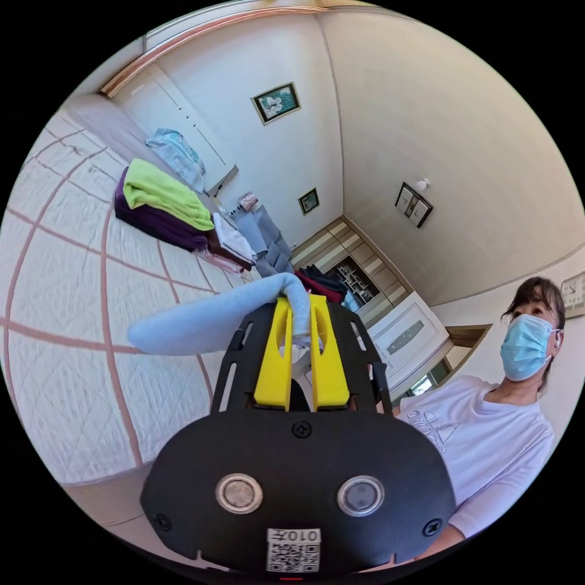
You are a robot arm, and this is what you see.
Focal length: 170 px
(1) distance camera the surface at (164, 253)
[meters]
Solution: 0.615 m.
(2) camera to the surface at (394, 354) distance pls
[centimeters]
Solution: 269.8 cm.
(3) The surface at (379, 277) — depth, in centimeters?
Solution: 506.1 cm.
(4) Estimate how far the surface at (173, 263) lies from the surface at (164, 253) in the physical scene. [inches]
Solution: 2.6 in.
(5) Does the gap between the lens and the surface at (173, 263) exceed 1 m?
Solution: No.
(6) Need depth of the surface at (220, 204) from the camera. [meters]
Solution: 2.931 m.
